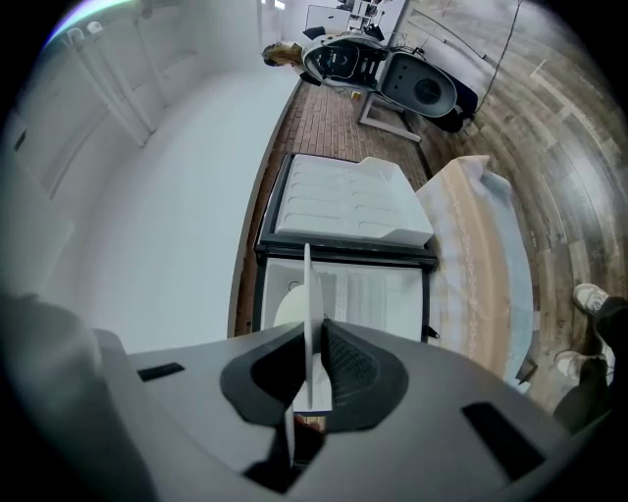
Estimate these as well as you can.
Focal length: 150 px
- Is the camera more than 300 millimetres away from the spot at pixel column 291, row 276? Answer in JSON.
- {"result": true}
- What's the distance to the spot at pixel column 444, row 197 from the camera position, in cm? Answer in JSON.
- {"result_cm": 35.6}
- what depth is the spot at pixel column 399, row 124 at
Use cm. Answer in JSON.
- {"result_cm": 128.1}
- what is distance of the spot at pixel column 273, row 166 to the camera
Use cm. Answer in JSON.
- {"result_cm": 90.5}
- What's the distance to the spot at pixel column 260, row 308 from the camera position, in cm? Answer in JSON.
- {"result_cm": 31.4}
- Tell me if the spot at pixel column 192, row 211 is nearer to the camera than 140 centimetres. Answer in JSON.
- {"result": true}
